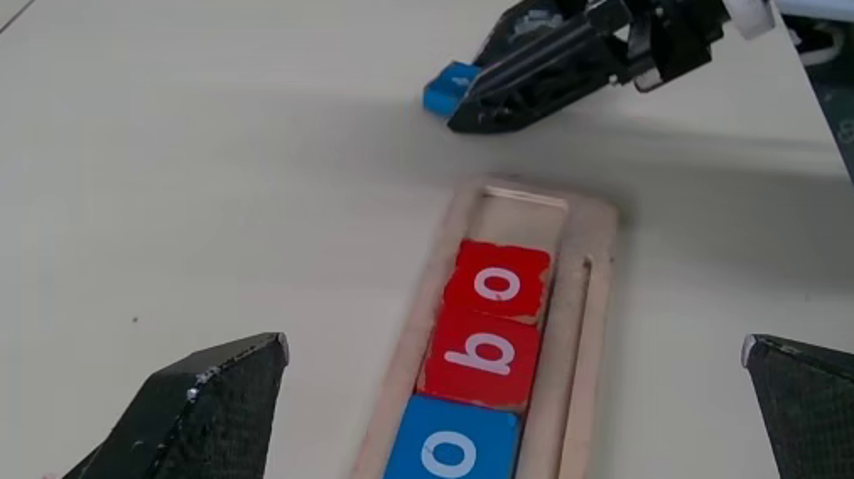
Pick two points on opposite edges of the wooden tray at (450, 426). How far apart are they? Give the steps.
Real size ≈ 6.0 cm
Endpoints: (375, 407), (589, 464)
Size in the image = √((589 - 375)² + (464 - 407)²) = 221 px
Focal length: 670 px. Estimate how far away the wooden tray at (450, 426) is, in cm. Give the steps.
Distance from the camera = focal length · real size / size in the image = 670 · 6.0 / 221 = 18.2 cm
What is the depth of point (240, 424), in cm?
8.3
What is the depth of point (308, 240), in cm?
22.6
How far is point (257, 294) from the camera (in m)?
0.21
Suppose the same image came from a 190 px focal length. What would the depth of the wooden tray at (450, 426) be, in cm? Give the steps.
Distance from the camera = focal length · real size / size in the image = 190 · 6.0 / 221 = 5.2 cm
